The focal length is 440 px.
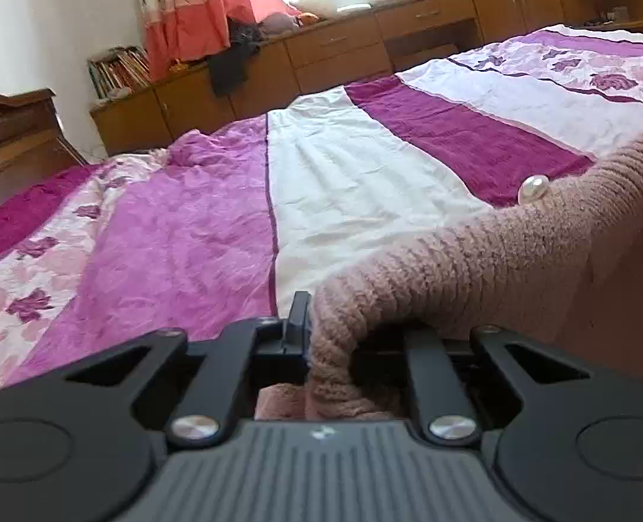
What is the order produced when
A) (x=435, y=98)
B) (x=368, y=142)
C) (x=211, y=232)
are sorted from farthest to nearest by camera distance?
(x=435, y=98) > (x=368, y=142) > (x=211, y=232)

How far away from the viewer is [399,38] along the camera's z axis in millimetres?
2233

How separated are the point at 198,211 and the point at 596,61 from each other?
1019mm

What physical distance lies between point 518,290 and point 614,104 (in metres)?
0.761

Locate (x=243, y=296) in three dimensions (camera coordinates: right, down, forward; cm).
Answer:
(-9.6, 4.5, 53.6)

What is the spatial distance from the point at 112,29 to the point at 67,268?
2308 mm

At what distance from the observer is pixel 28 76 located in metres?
1.601

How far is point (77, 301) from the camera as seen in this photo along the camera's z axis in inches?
25.05

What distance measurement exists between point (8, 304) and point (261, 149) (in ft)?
2.474

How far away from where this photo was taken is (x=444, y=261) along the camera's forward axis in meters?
0.108

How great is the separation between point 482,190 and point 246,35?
7.064 feet

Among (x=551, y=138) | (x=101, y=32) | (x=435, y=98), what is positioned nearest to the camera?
(x=551, y=138)

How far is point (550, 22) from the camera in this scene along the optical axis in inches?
78.46

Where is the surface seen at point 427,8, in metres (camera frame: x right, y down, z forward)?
(0.613, -1.423, 2.164)

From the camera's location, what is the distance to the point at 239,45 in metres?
2.142

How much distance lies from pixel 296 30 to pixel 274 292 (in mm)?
2089

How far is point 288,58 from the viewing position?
2214 millimetres

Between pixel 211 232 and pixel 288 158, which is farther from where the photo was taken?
pixel 288 158

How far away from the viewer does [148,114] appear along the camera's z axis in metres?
2.257

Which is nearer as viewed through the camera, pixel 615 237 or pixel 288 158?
pixel 615 237

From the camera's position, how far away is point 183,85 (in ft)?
7.257

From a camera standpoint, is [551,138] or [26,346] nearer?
[26,346]

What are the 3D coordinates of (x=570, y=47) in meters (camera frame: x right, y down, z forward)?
(0.759, -0.613, 1.055)
